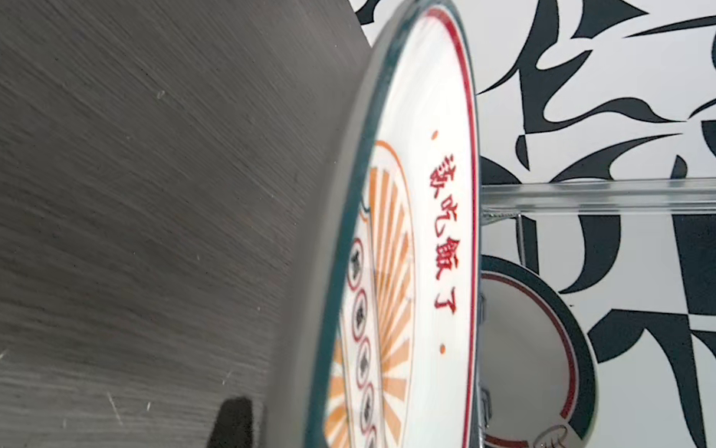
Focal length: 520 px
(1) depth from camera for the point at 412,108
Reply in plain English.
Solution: 6.7 inches.
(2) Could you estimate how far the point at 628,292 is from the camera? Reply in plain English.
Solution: Its depth is about 31.4 inches.
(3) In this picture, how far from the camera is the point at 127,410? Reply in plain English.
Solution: About 8.0 inches.
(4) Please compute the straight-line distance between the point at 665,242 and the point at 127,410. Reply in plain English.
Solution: Estimated: 30.9 inches.
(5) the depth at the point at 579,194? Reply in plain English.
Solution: The camera is 32.8 inches from the point at 579,194.
